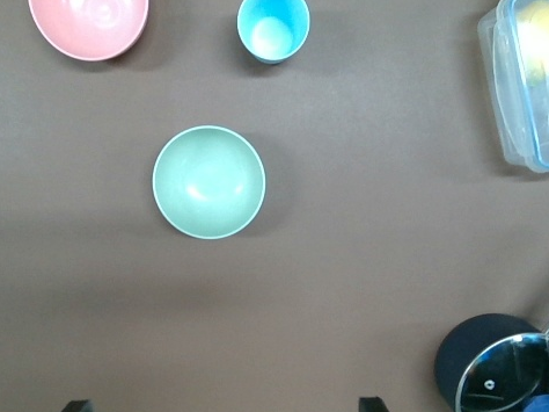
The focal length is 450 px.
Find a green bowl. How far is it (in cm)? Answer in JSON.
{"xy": [210, 174], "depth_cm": 58.8}
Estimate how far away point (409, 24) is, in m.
0.557
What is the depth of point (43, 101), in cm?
57.7
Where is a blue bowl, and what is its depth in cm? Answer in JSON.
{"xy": [273, 12], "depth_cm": 54.7}
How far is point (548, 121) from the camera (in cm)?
54.0
